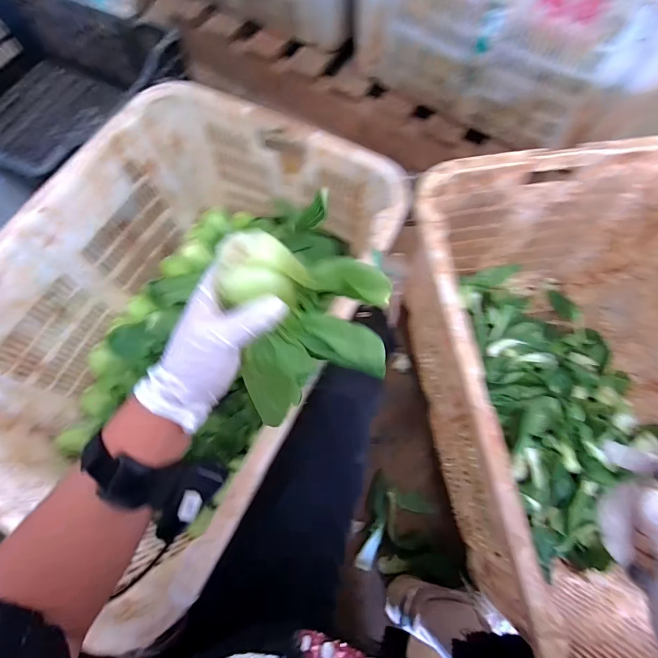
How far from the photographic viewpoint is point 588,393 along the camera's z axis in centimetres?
74.0

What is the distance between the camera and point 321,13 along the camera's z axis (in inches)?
34.16

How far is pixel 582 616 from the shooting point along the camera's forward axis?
53.2cm

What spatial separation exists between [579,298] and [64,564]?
37.38 inches

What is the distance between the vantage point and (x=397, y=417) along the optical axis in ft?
2.530

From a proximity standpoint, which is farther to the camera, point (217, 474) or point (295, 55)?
point (295, 55)

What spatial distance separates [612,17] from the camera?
56.2 cm

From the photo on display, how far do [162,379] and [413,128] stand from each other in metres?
0.889

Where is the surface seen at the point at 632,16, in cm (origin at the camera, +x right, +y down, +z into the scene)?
(44.5, -45.8, 54.5)

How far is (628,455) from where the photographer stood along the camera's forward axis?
0.869 ft

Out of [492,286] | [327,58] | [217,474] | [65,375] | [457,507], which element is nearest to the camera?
[217,474]

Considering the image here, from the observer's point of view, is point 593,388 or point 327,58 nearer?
point 593,388

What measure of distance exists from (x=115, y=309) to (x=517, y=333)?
82.7cm

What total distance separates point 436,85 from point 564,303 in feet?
1.876

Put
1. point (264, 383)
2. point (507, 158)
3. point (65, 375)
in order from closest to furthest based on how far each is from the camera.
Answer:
point (264, 383)
point (507, 158)
point (65, 375)

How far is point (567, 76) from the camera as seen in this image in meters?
0.660

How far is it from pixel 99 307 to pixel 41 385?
16.5 centimetres

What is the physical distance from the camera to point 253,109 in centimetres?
60.4

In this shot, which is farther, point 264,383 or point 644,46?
point 644,46

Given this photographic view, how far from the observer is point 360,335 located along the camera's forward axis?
36.0 centimetres

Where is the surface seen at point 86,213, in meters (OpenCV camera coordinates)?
(-0.387, -0.185, 0.593)

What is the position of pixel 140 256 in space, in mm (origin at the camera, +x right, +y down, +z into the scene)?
(-379, -147, 750)

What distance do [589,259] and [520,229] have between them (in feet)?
0.655
